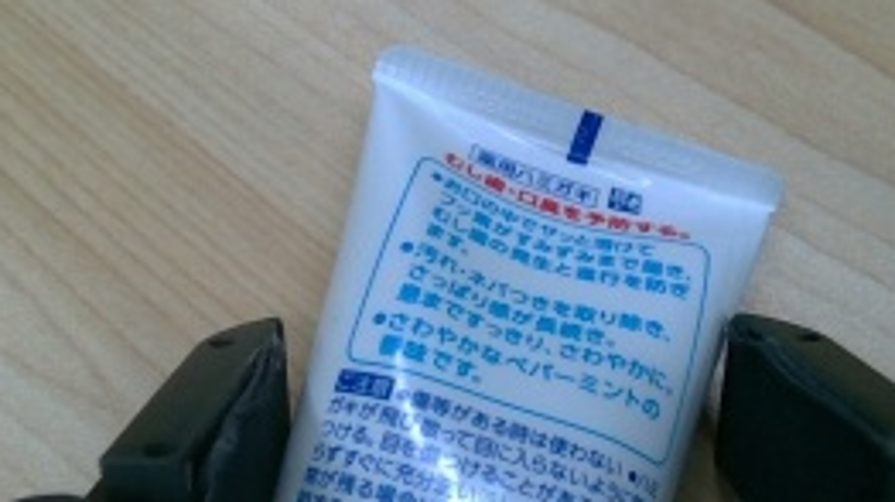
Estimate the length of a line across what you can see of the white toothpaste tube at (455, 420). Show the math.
Real size ≈ 4.3 cm
Endpoints: (306, 383), (677, 476)
Size in the image = √((677 - 306)² + (476 - 383)²) = 382 px
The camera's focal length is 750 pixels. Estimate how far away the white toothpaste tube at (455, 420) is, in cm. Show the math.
Depth = focal length × real size / size in the image = 750 × 4.3 / 382 = 8.4 cm
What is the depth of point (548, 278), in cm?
8.5
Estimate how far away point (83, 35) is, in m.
0.121
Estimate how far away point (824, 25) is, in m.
0.121
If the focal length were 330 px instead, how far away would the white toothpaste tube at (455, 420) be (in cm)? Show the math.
Depth = focal length × real size / size in the image = 330 × 4.3 / 382 = 3.7 cm
